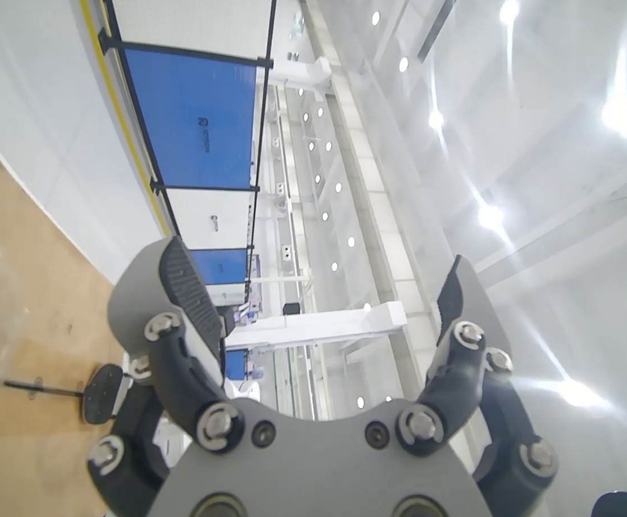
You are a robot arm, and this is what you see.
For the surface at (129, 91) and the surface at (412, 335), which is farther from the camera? The surface at (412, 335), by depth.
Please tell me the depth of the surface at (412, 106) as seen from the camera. It's about 5.49 meters away.
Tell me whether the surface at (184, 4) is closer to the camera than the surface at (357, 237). Yes
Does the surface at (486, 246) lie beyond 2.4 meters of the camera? Yes
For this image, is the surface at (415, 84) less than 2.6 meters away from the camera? No
